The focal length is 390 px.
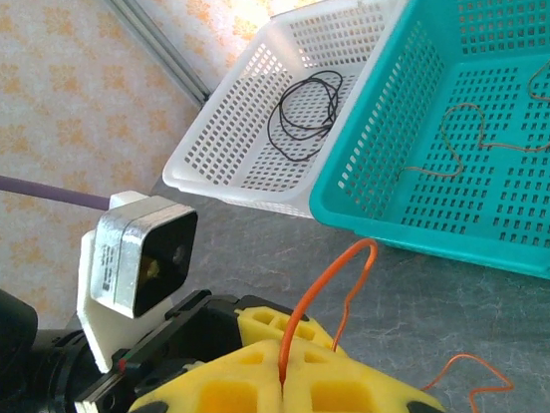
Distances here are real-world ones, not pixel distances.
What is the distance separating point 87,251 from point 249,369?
11.9 centimetres

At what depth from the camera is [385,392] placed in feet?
0.214

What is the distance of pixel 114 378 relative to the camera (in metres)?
0.165

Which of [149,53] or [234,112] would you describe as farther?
[149,53]

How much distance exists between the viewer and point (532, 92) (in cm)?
42.6

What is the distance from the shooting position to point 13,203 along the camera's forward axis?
25.79 inches

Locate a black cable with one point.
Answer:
(302, 135)

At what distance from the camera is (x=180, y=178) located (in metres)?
0.545

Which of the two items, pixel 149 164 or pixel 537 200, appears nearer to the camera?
pixel 537 200

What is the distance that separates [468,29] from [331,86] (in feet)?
0.696

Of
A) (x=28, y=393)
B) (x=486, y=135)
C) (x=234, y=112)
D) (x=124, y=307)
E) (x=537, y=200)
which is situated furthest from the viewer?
(x=234, y=112)

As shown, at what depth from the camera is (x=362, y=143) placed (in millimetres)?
407

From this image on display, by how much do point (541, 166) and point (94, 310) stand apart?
407 mm

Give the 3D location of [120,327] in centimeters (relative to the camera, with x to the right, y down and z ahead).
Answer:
(-7.4, 5.7, 18.5)

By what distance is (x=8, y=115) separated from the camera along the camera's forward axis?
640 mm

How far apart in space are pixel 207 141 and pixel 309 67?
0.231 m

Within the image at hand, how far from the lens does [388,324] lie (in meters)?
0.373

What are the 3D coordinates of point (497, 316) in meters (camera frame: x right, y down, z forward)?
(0.191, 0.095, 0.326)
